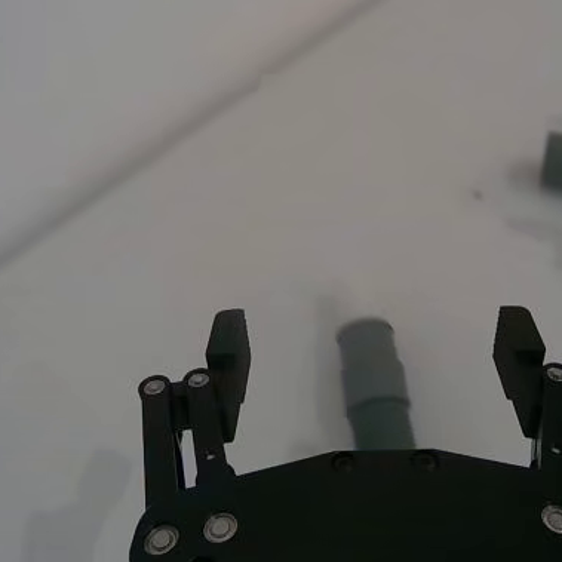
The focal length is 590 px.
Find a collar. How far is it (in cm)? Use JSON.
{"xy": [372, 372], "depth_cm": 26.4}
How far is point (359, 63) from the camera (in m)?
0.407
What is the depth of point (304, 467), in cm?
10.5
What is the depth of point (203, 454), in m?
0.123
